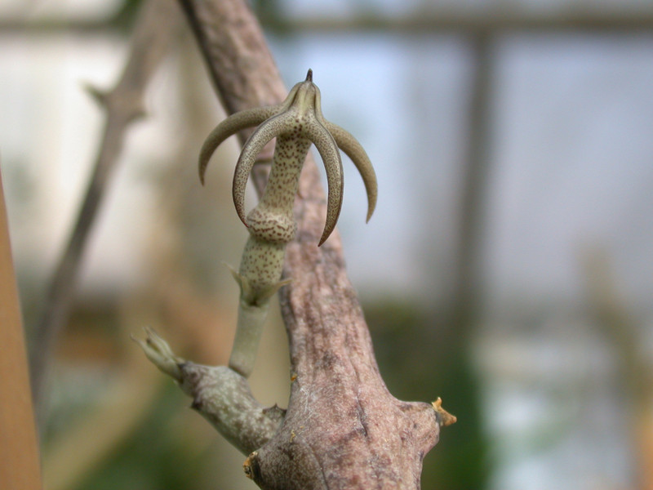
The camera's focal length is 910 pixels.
What's the depth to the curved flower petal near column 331, row 173 (centimetres)?
Looks like 9.3 cm.
